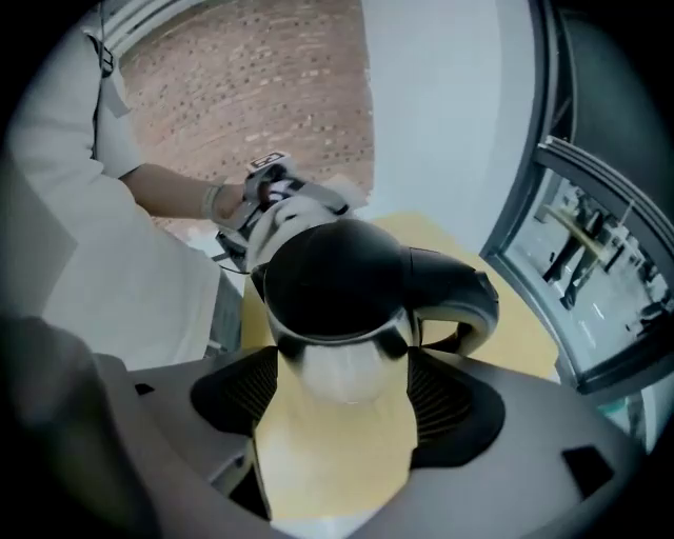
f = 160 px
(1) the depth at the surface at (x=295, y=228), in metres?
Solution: around 0.166 m
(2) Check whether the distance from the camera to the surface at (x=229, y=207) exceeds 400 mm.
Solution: no
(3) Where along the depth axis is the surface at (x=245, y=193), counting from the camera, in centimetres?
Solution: around 17.5 cm
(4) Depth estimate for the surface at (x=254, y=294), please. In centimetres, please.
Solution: around 37.3 cm
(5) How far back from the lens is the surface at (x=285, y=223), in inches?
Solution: around 6.6 in
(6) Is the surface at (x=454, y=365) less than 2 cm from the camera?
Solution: no
